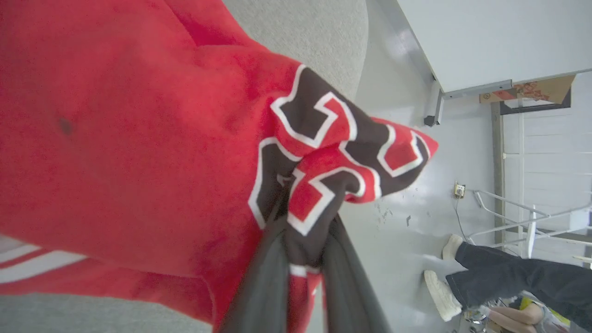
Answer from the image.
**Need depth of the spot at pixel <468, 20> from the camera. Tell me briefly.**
Depth: 0.848 metres.

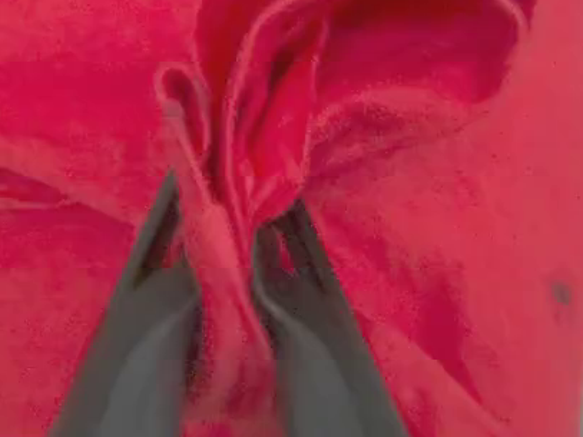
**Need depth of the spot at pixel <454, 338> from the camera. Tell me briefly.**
Depth: 0.137 metres.

